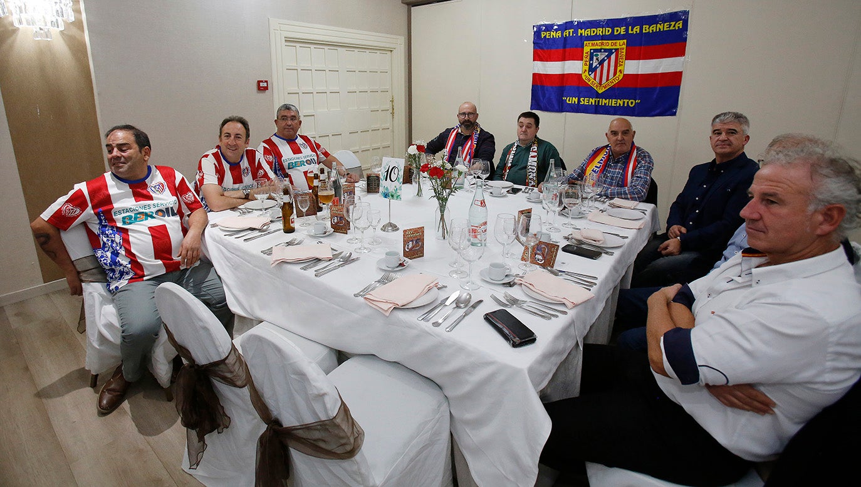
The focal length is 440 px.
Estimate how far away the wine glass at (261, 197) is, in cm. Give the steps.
Opposite edges: (260, 178), (263, 216)
Actual size across the line of sight ≈ 22.8 cm
Size in pixels = √((263 − 260)² + (216 − 178)²) = 38 px
Depth = focal length × actual size ÷ size in pixels = 440 × 22.8 ÷ 38 = 264.0 cm
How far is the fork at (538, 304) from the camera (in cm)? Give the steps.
Opposite edges: (503, 295), (567, 314)
Actual size across the line of sight ≈ 23.3 cm
Size in pixels = √((567 − 503)² + (314 − 295)²) = 67 px
Depth = focal length × actual size ÷ size in pixels = 440 × 23.3 ÷ 67 = 153.0 cm
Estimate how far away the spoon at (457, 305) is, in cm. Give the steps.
Opposite edges: (435, 326), (470, 292)
Actual size across the line of sight ≈ 16.9 cm
Size in pixels = √((470 − 435)² + (326 − 292)²) = 49 px
Depth = focal length × actual size ÷ size in pixels = 440 × 16.9 ÷ 49 = 151.8 cm
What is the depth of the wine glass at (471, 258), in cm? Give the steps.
Opposite edges: (471, 228), (463, 288)
Actual size across the line of sight ≈ 22.7 cm
Size in pixels = √((471 − 463)² + (288 − 228)²) = 61 px
Depth = focal length × actual size ÷ size in pixels = 440 × 22.7 ÷ 61 = 163.7 cm
